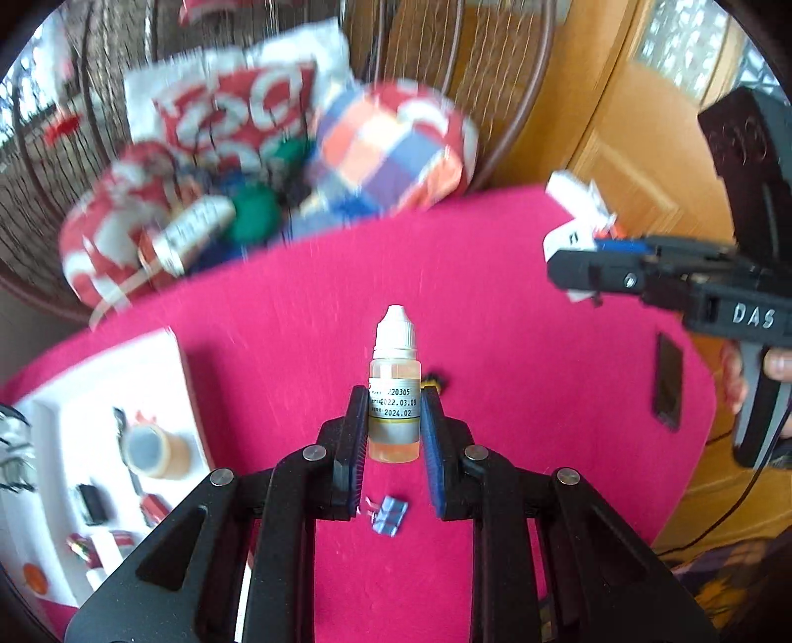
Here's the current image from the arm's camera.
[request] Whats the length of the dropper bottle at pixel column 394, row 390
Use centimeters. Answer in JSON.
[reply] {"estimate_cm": 6}
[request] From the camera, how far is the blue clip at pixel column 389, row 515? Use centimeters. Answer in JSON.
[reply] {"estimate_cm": 22}
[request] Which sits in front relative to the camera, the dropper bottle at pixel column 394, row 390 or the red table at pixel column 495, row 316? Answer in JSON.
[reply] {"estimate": "dropper bottle"}
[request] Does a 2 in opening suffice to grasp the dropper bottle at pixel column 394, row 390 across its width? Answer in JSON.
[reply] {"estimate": true}
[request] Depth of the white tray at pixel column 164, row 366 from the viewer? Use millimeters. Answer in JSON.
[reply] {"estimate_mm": 249}
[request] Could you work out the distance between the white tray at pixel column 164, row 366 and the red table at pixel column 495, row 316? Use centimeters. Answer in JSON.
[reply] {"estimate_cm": 37}
